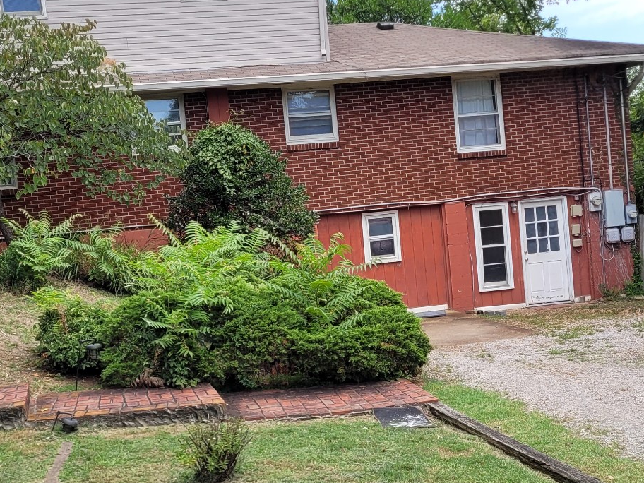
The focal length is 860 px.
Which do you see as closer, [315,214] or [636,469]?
[636,469]

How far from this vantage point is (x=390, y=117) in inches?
671

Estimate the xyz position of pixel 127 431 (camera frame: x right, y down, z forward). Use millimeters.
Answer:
(-1658, 1631, 7327)

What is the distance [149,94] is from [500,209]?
286 inches

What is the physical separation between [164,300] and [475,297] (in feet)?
31.2

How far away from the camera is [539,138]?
17.6 meters

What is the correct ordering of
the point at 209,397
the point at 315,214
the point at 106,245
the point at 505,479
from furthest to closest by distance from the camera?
the point at 315,214 → the point at 106,245 → the point at 209,397 → the point at 505,479

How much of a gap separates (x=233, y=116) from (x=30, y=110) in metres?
4.05

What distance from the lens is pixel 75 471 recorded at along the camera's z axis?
6149mm

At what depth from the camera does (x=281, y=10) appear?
17174 millimetres

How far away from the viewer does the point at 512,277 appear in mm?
17290

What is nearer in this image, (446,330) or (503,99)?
(446,330)

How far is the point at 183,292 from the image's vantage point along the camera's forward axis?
8.94 m

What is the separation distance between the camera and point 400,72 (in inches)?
649

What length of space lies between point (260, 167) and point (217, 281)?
556 centimetres

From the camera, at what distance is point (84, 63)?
1401 cm

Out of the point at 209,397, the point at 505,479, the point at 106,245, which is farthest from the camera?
the point at 106,245

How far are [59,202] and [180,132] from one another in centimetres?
256

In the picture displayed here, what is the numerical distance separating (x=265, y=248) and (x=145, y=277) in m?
4.58

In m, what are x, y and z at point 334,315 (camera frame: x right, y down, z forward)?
(0.14, 0.81, 9.27)

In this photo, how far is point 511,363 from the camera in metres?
11.0

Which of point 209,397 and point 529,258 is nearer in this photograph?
point 209,397

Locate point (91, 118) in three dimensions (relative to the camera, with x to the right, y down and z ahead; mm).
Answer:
(-3649, -1934, 13818)
